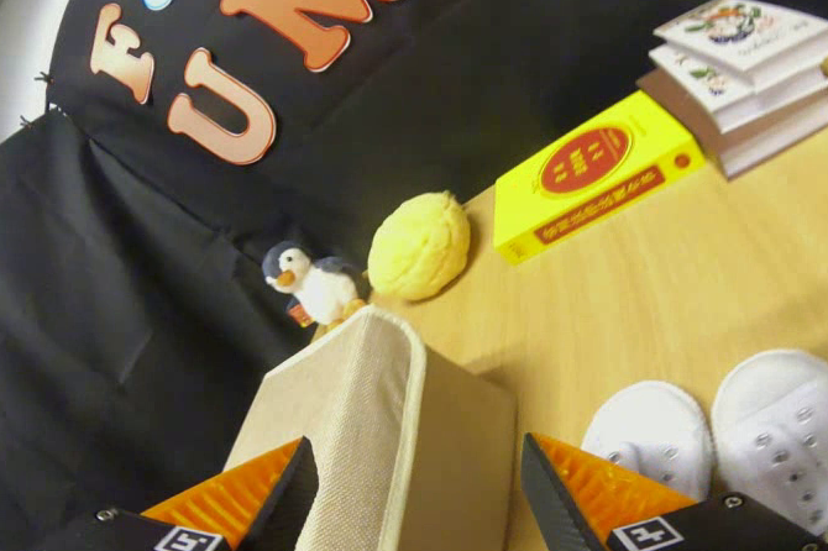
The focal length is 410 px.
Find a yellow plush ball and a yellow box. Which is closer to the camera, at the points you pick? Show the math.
Yellow plush ball: at (420, 236), depth ≈ 54.0 cm
Yellow box: at (629, 150), depth ≈ 39.8 cm
Comparison: 39.8 < 54.0
Closer to the camera: yellow box
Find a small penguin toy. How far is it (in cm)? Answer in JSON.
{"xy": [316, 279], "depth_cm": 75.4}
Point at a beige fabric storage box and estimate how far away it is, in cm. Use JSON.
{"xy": [404, 421], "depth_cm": 23.4}
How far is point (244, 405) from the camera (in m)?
1.097
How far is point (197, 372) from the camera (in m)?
1.039
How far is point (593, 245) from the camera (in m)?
0.411
